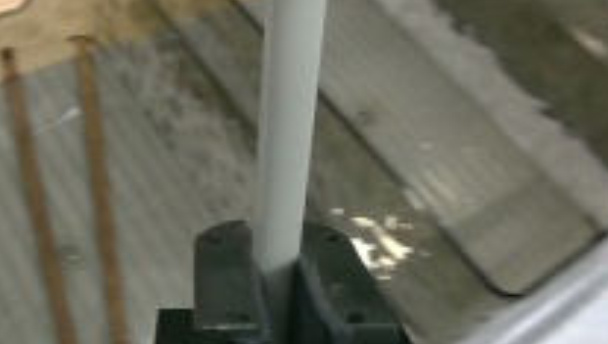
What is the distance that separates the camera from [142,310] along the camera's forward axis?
0.905ft

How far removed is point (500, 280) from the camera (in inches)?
13.39

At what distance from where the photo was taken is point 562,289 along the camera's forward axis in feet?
1.146

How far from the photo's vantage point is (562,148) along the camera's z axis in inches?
14.94

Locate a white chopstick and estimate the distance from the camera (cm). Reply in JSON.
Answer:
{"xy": [295, 54], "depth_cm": 7.8}

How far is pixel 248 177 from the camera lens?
10.85 inches

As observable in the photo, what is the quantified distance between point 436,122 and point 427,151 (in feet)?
0.080

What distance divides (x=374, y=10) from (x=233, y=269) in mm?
372

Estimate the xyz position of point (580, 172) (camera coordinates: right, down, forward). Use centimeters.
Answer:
(15.0, 0.1, 37.6)

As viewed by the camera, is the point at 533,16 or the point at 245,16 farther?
the point at 533,16

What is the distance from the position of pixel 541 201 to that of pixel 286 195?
0.320 m

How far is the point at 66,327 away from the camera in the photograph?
259mm

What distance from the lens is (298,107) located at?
0.270 ft

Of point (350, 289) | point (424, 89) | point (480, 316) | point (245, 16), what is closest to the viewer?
point (350, 289)

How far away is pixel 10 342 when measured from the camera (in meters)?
0.251

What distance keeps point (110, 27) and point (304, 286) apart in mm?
282

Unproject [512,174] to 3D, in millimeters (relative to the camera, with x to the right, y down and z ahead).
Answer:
(117, 3, 385)

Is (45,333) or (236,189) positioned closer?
(45,333)
